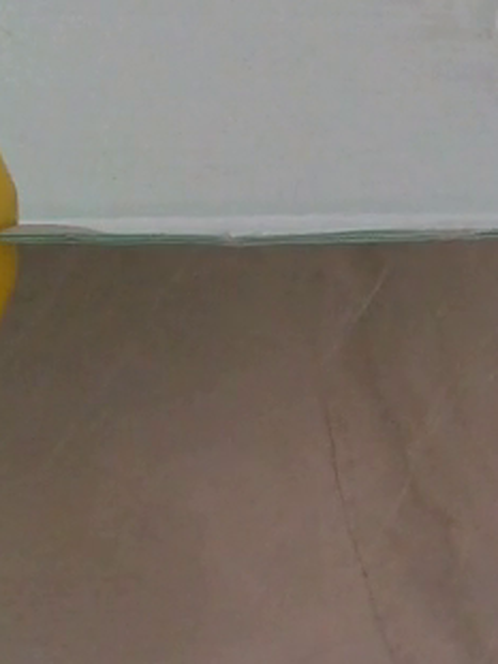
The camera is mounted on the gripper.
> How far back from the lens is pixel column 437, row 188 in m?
Its depth is about 0.147m.
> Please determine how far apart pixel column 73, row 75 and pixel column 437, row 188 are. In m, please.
They're about 0.070m apart.
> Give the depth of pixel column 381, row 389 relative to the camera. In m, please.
The camera is 0.167m from pixel column 381, row 389.
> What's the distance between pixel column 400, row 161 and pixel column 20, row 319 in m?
Estimated: 0.078m.
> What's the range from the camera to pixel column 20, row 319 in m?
0.163m or so.
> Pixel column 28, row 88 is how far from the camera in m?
It's about 0.152m away.
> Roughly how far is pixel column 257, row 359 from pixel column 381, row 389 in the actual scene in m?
Around 0.025m.
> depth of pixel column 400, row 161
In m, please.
It's roughly 0.149m from the lens.
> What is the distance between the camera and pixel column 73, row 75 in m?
0.154m, roughly.
